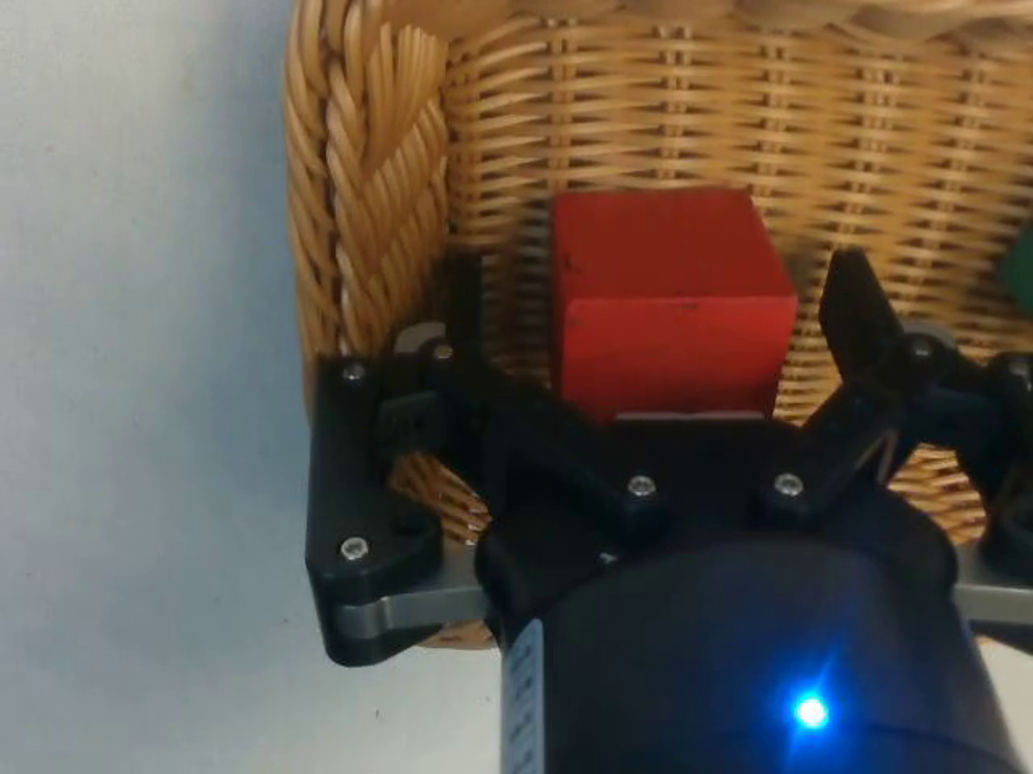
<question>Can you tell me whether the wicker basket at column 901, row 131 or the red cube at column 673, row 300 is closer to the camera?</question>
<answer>red cube</answer>
